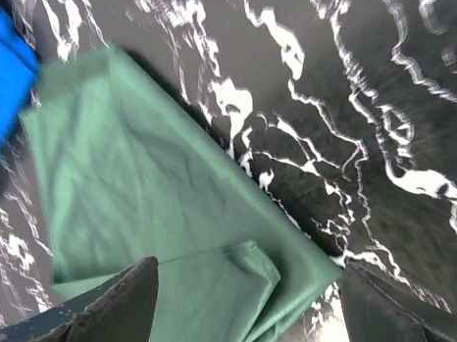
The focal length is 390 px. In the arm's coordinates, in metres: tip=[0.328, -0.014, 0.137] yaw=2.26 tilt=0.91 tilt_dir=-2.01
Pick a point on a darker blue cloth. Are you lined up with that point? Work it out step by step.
Darker blue cloth: at (4, 66)
Going straight down, the gripper lands at: (335, 236)
Error right in the image ~ -0.317 m
Error up in the image ~ 0.152 m
Image right, in the arm's axes = (cos(yaw), sin(yaw)) = (cos(2.26), sin(2.26)) = (-0.636, 0.772)
Image up, in the arm's axes = (-sin(yaw), cos(yaw)) = (-0.772, -0.636)
Move = error right * image right + error up * image up = -0.317 * (-0.636, 0.772) + 0.152 * (-0.772, -0.636) = (0.084, -0.341) m
Target = tip + move = (0.328, -0.014) + (0.084, -0.341) = (0.412, -0.355) m
Distance to move = sqrt(0.084**2 + (-0.341)**2) = 0.351 m
Lined up (within 0.02 m)? 0.351 >= 0.02, so no
